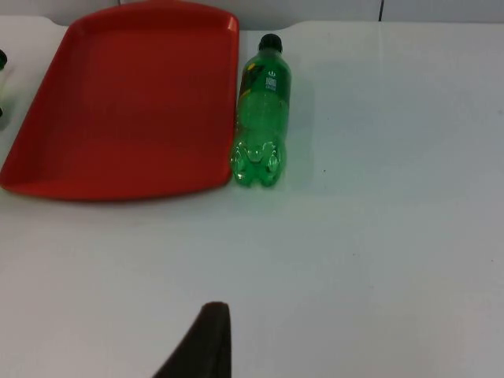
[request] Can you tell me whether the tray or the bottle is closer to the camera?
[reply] the bottle
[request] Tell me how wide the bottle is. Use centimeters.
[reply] 5.8 centimeters
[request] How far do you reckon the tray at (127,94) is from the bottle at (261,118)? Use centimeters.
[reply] 21.9 centimeters
